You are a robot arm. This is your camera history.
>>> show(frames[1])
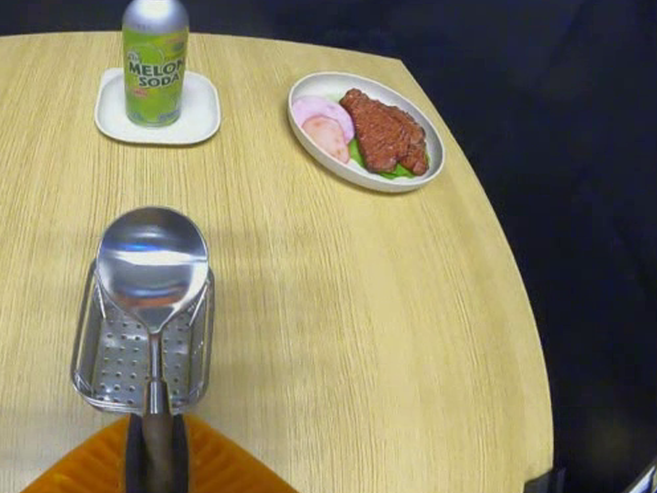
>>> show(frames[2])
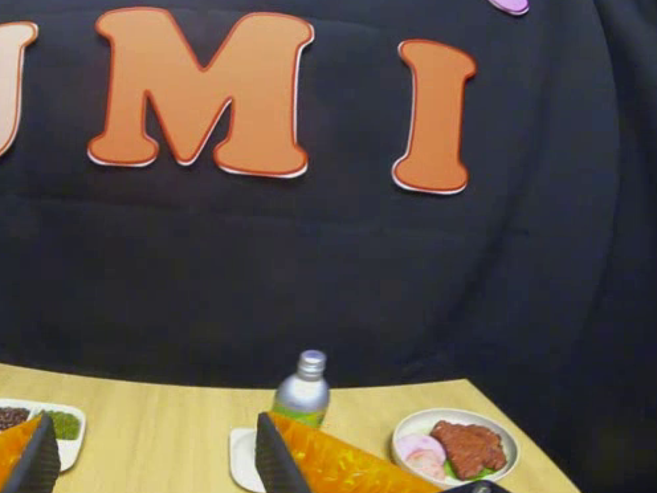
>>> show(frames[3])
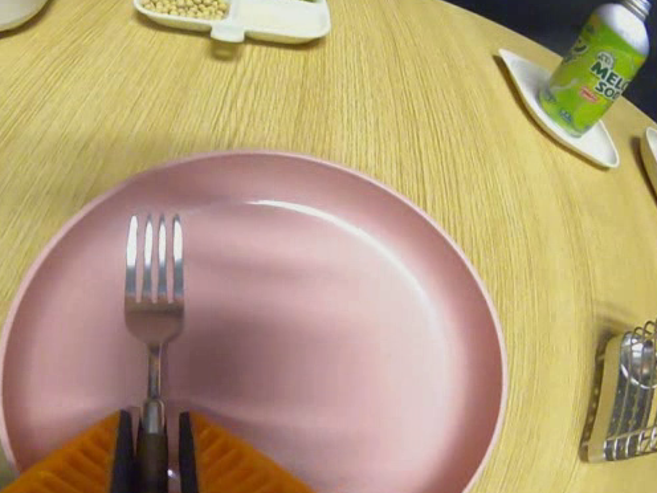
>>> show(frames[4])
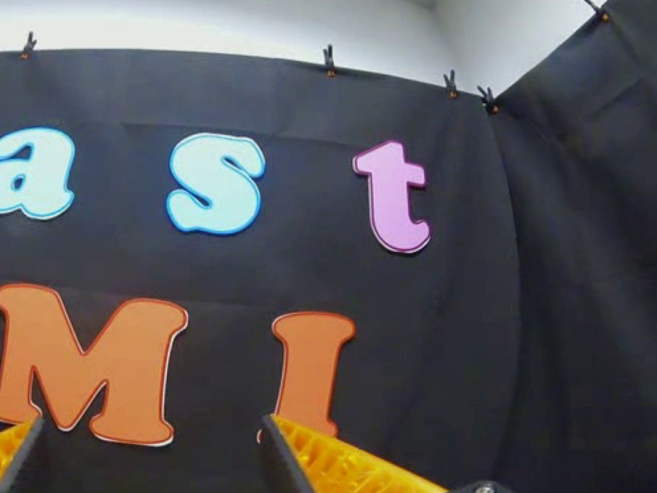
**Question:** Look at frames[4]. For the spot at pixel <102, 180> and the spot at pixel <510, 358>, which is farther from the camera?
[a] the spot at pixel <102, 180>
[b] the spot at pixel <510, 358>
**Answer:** b

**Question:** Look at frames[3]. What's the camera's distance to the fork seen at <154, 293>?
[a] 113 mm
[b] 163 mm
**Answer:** b

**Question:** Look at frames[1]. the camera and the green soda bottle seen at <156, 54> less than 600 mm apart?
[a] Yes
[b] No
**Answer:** a

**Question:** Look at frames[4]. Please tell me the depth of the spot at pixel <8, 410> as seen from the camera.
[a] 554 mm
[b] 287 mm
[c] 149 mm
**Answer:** a

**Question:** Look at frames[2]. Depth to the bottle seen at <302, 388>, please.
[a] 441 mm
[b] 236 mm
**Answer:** a

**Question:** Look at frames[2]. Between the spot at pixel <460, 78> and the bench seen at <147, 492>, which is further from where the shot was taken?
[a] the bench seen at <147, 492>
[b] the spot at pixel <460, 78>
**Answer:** b

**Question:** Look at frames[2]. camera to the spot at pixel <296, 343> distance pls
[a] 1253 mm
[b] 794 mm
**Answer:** b

